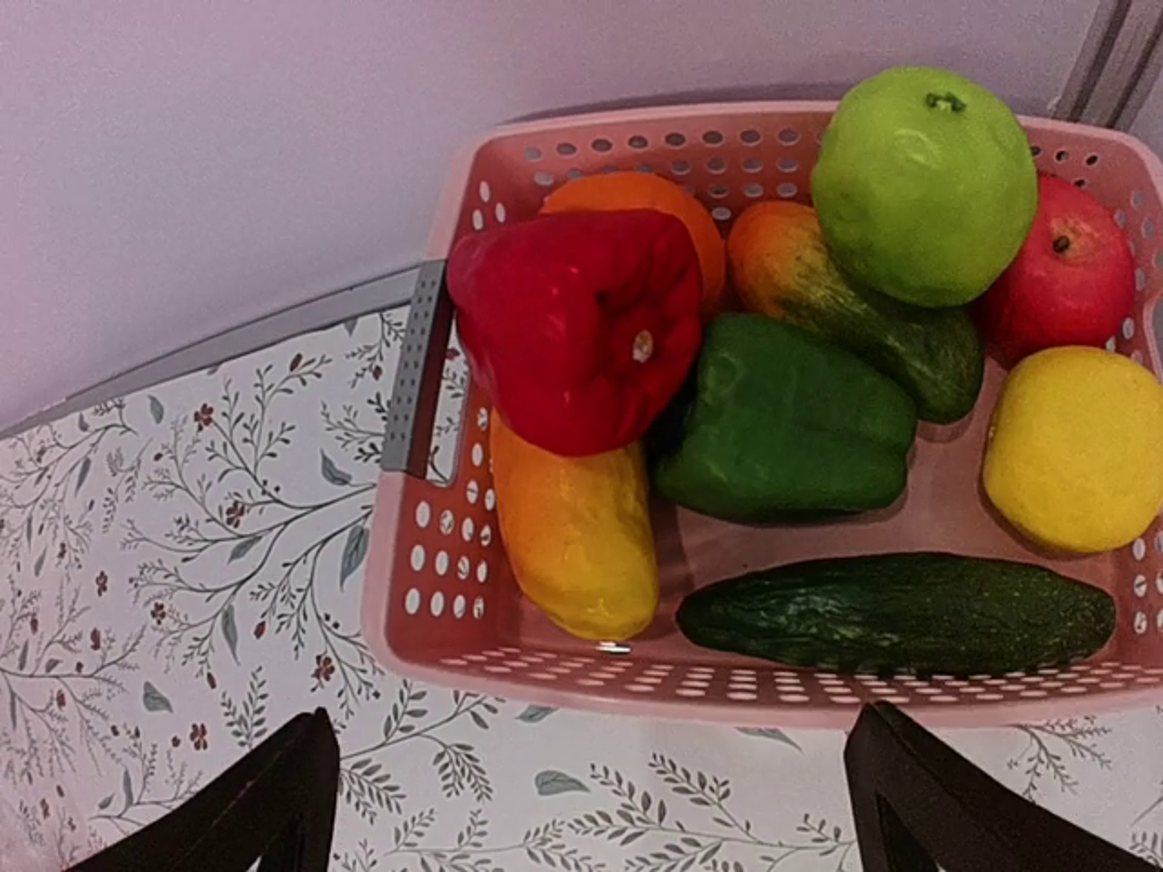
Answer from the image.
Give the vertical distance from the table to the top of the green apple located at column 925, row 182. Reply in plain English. It reaches 0.125 m.
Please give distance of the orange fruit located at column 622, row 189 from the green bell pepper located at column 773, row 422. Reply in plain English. My estimate is 0.102 m.
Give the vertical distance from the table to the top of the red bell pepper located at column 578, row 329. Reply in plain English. It reaches 0.122 m.
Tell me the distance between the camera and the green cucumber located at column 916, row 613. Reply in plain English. Its depth is about 0.178 m.
